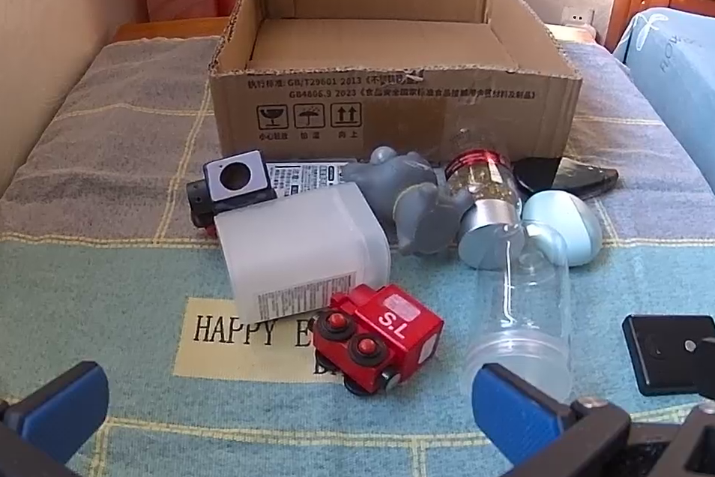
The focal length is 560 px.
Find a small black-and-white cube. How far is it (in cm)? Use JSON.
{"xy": [233, 181], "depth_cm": 31.6}
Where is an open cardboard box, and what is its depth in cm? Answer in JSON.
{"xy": [394, 97], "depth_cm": 34.9}
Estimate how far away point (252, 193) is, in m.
0.31
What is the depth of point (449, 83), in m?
0.34
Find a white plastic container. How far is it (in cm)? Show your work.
Location: (301, 253)
Opposite edges: (228, 271), (384, 233)
Size in the image = √((384 - 228)² + (271 - 233)²) = 161 px
Real size ≈ 8.2 cm
Distance from the camera = focal length · real size / size in the image = 560 · 8.2 / 161 = 28.5 cm
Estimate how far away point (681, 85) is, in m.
0.80
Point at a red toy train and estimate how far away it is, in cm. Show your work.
Location: (376, 334)
Opposite edges: (328, 305), (417, 371)
Size in the image = √((417 - 328)² + (371 - 305)²) = 111 px
Real size ≈ 5.5 cm
Distance from the camera = focal length · real size / size in the image = 560 · 5.5 / 111 = 27.7 cm
